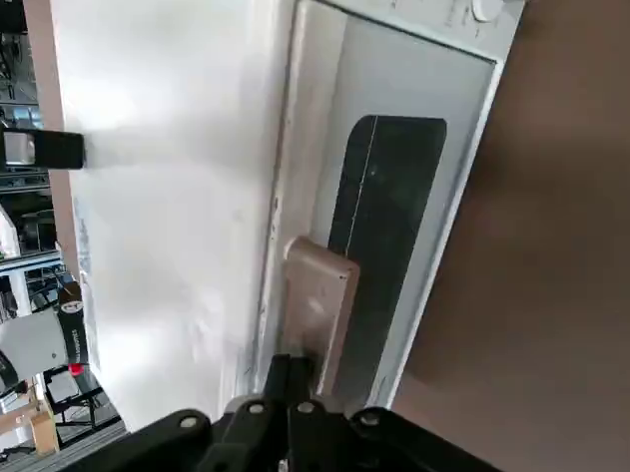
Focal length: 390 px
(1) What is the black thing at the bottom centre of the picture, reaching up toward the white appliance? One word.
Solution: Gripper
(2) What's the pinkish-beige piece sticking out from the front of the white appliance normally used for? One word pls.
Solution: Opening
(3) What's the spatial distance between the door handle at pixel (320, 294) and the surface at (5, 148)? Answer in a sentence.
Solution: The Euclidean distance from the door handle at pixel (320, 294) to the surface at (5, 148) measures 0.218 m.
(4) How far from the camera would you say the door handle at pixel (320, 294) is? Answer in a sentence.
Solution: The distance between the lens and the door handle at pixel (320, 294) is 0.138 m.
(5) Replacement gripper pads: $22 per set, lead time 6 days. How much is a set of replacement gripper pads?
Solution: $22 per set
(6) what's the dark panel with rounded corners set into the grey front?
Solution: It's a dark window in the appliance's door.
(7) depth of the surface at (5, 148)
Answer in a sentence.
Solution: Seen from the camera, the surface at (5, 148) lies at a depth of 0.228 m.
